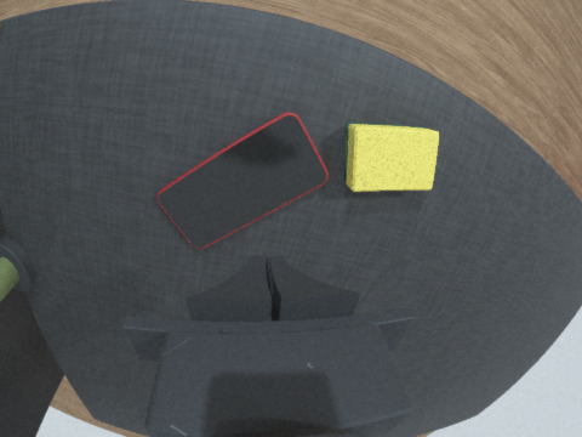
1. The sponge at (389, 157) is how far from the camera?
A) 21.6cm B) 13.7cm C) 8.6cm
A
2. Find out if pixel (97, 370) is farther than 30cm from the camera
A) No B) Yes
B
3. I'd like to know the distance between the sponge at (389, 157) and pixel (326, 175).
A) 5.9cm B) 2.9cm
A
